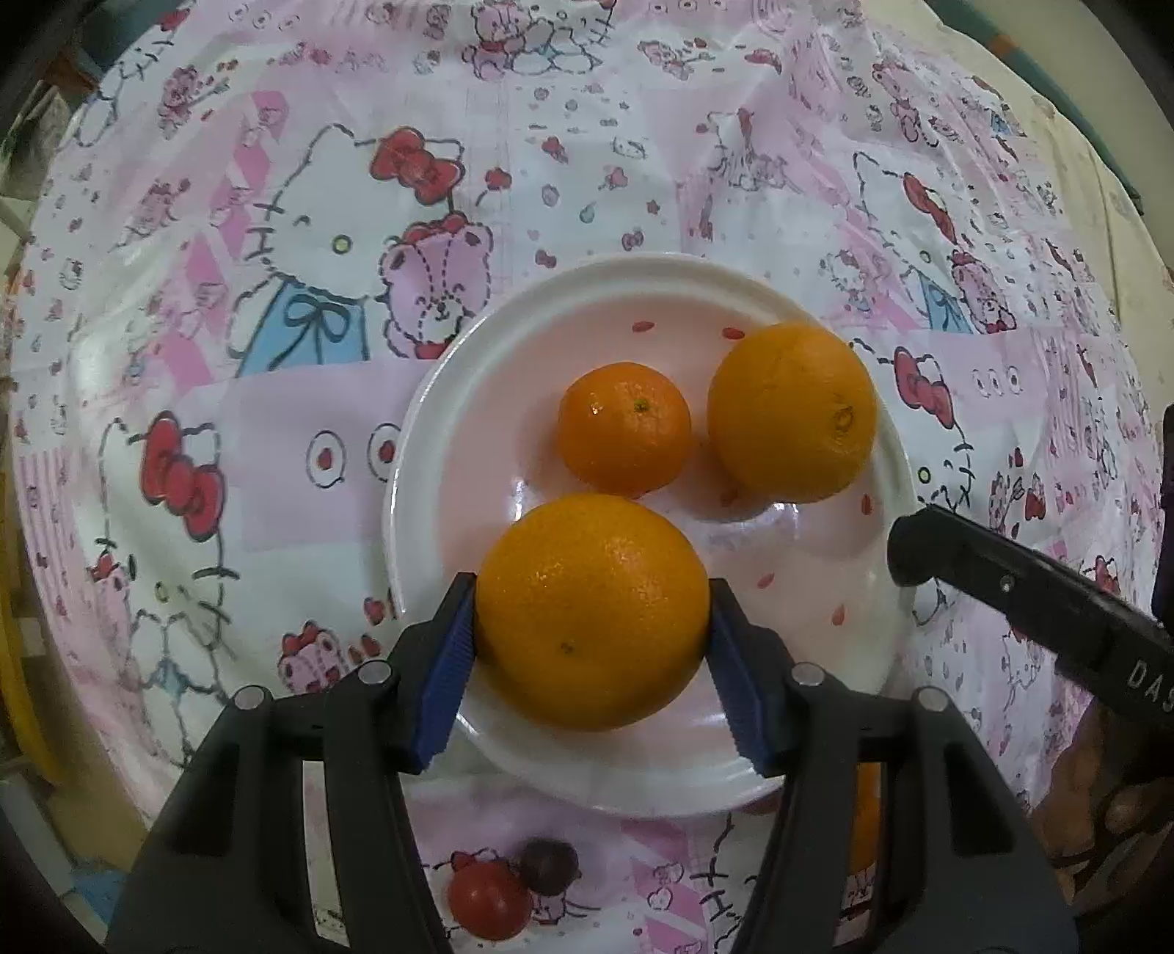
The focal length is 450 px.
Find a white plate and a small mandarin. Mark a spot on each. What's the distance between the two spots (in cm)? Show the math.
White plate: pixel (470, 412), depth ≈ 13.9 cm
Small mandarin: pixel (624, 428), depth ≈ 13.0 cm
Offset across the image ≈ 4.8 cm
Depth offset = 13.9 − 13.0 = 0.9 cm
Distance = √(offset across the image² + depth offset²) = √(4.8² + 0.9²) = 4.9 cm
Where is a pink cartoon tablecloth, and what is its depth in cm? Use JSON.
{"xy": [221, 294], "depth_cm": 12.3}
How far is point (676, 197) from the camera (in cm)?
16.6
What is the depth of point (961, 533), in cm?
9.7
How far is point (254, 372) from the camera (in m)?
0.125
